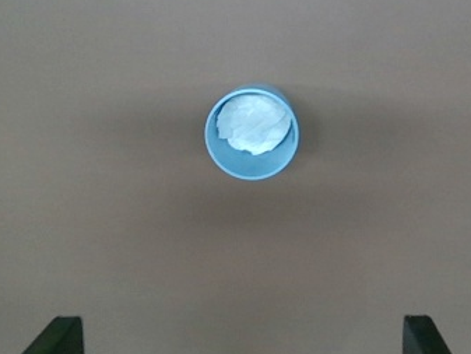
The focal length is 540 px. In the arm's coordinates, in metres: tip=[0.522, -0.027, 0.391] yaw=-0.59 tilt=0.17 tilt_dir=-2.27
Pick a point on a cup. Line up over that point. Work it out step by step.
Cup: at (252, 133)
Where the gripper would land: (275, 90)
Gap right in the picture ≈ -0.025 m
Gap up in the picture ≈ -0.047 m
Picture right, in the arm's axes = (cos(yaw), sin(yaw)) = (cos(-0.59), sin(-0.59)) = (0.831, -0.556)
Picture up, in the arm's axes = (-sin(yaw), cos(yaw)) = (0.556, 0.831)
Move = gap right × picture right + gap up × picture up = -0.025 × (0.831, -0.556) + (-0.047) × (0.556, 0.831) = (-0.047, -0.025) m
Target = tip + move = (0.522, -0.027) + (-0.047, -0.025) = (0.475, -0.052) m
Distance to move = √((-0.047)² + (-0.025)²) = 0.053 m
Already lined up (within 0.02 m)? 0.053 ≥ 0.02, so no
